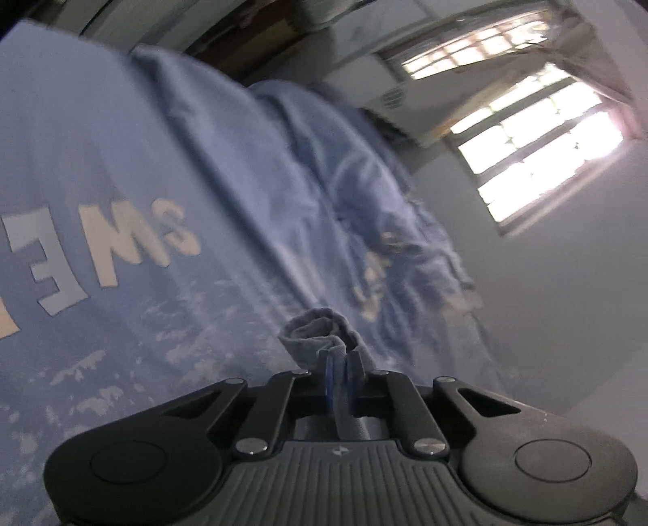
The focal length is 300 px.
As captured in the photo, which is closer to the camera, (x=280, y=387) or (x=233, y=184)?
(x=280, y=387)

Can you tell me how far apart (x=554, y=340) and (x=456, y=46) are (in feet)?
4.798

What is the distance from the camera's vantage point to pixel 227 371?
20.2cm

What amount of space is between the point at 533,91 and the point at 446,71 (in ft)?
1.683

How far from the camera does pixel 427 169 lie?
105.9 cm

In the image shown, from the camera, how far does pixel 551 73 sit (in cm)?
89.3

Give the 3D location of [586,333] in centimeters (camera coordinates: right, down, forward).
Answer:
(126.6, 24.8, 114.6)

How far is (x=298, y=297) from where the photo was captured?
36.1 centimetres

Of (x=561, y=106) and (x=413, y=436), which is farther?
(x=561, y=106)

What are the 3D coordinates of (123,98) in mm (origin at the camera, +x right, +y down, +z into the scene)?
(-238, -207, 222)

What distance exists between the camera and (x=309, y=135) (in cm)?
63.8

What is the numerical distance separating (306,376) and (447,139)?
3.994ft

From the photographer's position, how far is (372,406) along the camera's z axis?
0.089 metres

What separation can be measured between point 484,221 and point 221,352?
3.762ft

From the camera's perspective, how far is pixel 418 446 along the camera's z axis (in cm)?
6.2

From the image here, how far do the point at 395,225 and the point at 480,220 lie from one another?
0.596 metres

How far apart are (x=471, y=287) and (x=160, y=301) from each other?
1.021 m

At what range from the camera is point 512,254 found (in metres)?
1.109

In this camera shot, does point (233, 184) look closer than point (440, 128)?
Yes

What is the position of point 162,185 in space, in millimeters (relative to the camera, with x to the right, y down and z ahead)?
(-164, -93, 236)

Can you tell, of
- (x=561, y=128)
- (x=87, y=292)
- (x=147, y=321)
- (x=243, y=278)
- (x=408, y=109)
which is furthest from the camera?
(x=561, y=128)

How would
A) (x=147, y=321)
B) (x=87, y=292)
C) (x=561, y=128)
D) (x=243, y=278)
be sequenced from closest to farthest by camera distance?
(x=87, y=292) < (x=147, y=321) < (x=243, y=278) < (x=561, y=128)

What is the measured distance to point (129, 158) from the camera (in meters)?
0.205
